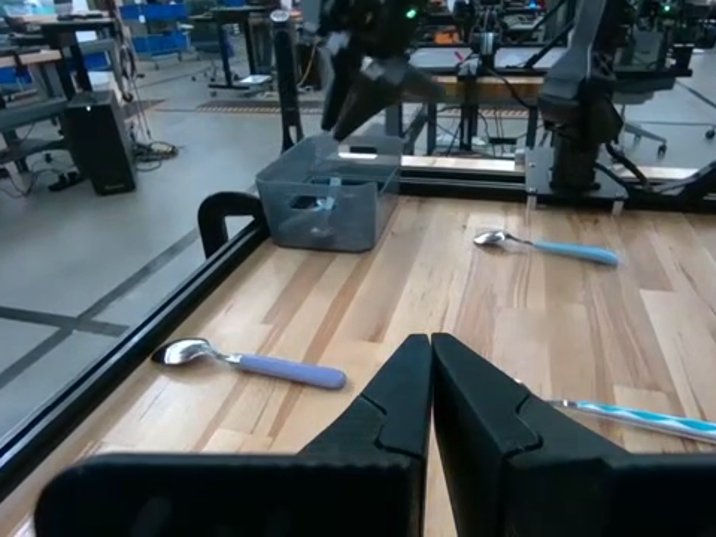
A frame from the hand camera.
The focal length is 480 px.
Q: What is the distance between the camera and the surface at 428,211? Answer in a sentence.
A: The depth is 0.64 m.
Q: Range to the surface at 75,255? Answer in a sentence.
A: The surface at 75,255 sits about 2.63 m away.
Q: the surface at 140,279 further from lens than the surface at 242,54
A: no
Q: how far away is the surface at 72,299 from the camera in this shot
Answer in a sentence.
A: The depth is 2.23 m.
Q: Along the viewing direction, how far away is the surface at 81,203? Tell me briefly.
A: 3.30 m, roughly.
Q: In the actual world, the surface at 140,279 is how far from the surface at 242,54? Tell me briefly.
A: Roughly 4.89 m.
